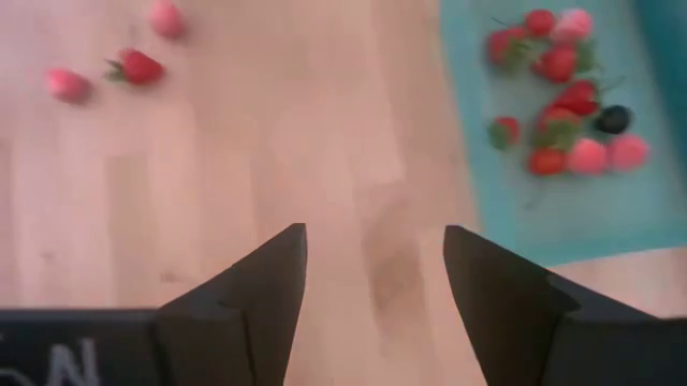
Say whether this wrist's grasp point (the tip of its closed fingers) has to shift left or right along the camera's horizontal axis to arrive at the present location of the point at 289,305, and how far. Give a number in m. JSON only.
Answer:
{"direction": "left", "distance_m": 0.025}

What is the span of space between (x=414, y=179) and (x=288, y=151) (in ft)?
0.394

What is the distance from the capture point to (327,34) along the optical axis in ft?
1.119

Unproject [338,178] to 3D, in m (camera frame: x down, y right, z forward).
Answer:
(-0.013, -0.004, 0.321)

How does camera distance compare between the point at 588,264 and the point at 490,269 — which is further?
the point at 588,264

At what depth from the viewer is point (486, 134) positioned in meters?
0.315

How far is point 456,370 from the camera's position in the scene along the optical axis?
289 millimetres

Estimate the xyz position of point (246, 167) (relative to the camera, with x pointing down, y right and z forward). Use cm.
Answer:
(-2.4, -9.1, 32.7)

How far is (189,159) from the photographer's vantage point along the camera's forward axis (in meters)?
0.331

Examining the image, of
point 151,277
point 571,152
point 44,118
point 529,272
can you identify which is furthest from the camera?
point 44,118

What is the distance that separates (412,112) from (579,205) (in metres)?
0.168

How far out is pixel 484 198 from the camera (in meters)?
0.309

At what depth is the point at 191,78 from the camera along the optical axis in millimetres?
343

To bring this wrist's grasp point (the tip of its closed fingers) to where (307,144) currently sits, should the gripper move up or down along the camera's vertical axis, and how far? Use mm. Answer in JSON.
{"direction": "up", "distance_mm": 64}

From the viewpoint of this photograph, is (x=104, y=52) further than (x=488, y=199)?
Yes

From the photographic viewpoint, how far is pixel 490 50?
1.055ft

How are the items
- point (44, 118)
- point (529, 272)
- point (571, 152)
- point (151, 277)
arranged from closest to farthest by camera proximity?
point (529, 272), point (571, 152), point (151, 277), point (44, 118)

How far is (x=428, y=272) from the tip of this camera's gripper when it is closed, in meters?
0.211

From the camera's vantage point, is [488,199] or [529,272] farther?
[488,199]

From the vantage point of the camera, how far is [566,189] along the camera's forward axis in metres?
0.305

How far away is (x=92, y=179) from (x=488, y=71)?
0.393m

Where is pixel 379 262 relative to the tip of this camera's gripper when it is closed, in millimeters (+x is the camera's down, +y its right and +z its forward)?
(43, 21, 198)

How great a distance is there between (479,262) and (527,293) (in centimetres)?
1.7

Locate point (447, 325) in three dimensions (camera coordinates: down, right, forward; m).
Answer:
(0.113, 0.088, 0.295)

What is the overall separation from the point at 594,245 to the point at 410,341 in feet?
0.585

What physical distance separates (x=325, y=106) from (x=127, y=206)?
211 mm

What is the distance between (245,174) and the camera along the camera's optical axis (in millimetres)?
326
